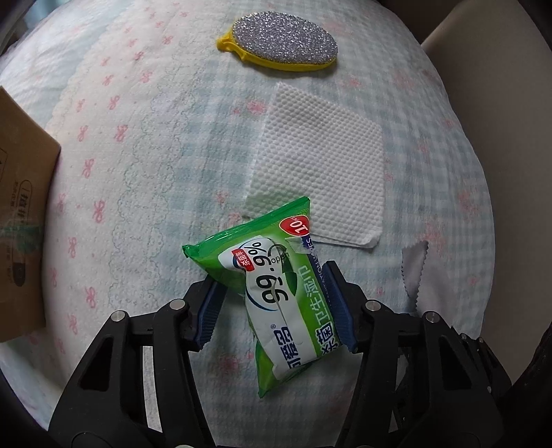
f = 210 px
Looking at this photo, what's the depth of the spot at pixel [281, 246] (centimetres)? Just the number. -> 9.3
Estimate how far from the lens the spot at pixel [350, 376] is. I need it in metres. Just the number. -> 0.114
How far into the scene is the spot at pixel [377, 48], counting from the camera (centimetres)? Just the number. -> 20.3
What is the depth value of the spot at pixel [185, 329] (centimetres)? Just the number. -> 6.8
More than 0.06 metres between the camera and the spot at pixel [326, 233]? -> yes
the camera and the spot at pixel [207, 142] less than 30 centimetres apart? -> yes
